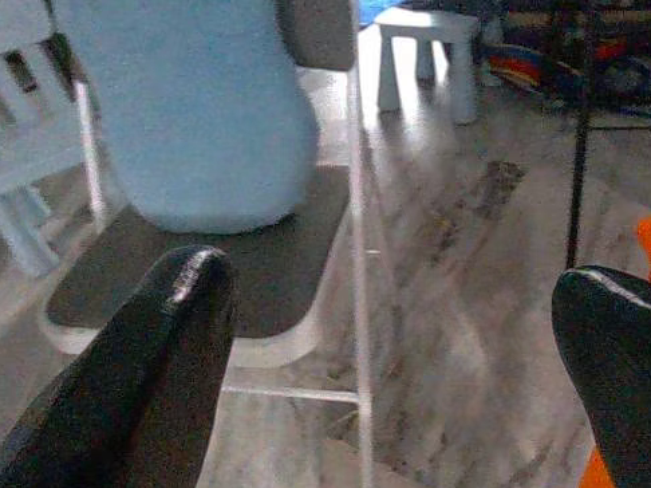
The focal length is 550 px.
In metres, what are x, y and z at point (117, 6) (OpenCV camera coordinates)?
(-0.231, -0.265, 0.626)

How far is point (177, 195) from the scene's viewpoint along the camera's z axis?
2.234 feet

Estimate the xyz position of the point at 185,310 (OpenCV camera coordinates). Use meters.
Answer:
(-0.020, 0.010, 0.080)

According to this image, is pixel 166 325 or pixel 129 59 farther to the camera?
pixel 129 59

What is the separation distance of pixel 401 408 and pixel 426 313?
0.21m

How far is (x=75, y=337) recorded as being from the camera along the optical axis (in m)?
0.60

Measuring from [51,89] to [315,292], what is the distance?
3.896 feet

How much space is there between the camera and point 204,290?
0.09 m

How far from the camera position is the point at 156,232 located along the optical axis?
0.71 meters

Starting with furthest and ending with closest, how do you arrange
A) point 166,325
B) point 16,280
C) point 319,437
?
1. point 16,280
2. point 319,437
3. point 166,325

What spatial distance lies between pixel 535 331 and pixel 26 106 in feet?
4.38

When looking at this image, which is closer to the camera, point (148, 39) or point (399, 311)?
point (148, 39)

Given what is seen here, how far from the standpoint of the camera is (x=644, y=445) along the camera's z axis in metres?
0.07

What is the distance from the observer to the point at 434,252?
1.17 meters

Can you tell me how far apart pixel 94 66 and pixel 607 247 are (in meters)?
0.96

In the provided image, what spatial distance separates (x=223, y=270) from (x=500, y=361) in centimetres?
93.5

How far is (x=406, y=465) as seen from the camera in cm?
85.0

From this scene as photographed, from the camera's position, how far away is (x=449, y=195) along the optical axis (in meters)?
1.30

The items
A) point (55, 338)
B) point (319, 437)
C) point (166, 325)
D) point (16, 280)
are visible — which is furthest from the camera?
point (16, 280)

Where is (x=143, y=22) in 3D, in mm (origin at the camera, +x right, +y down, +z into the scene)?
(-201, -247, 624)

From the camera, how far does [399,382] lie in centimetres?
95.6

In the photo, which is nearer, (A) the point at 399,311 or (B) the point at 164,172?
(B) the point at 164,172

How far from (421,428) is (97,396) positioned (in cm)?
89.2
